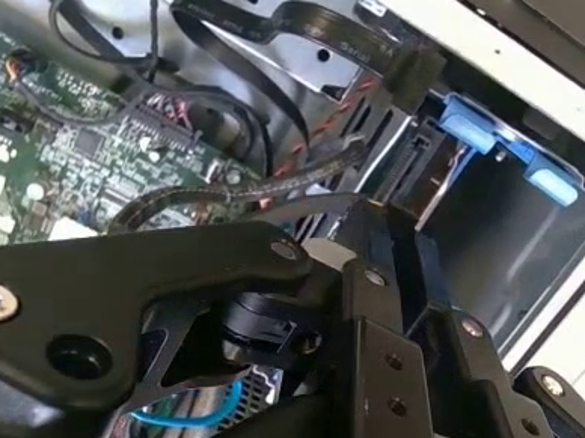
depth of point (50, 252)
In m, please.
0.087 m

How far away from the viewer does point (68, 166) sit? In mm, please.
328 mm

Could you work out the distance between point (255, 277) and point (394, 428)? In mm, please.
39 mm

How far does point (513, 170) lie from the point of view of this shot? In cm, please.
25.6 cm

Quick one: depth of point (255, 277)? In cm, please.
10.5 cm

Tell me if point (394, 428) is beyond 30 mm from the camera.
yes

